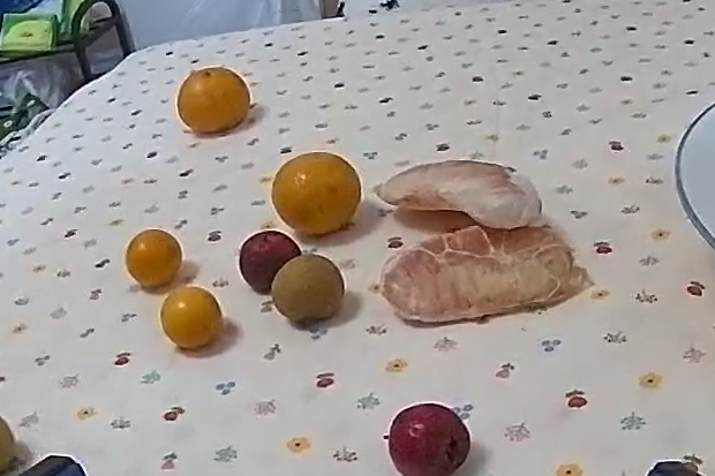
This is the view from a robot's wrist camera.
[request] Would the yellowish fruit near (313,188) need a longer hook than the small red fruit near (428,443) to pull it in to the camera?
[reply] yes
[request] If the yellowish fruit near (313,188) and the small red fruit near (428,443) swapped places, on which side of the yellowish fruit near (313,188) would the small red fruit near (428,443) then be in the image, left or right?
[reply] left
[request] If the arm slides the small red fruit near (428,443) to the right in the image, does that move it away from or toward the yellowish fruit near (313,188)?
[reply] away from
